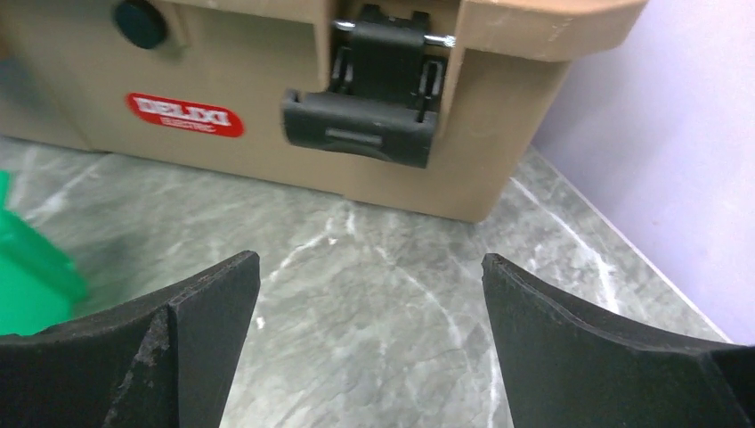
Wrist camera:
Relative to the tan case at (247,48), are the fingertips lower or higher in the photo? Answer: lower
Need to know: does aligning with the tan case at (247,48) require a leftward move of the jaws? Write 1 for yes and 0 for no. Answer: 1
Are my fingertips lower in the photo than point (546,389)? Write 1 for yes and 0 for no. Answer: 0
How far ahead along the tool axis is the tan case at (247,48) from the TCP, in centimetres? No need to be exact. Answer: 10 cm
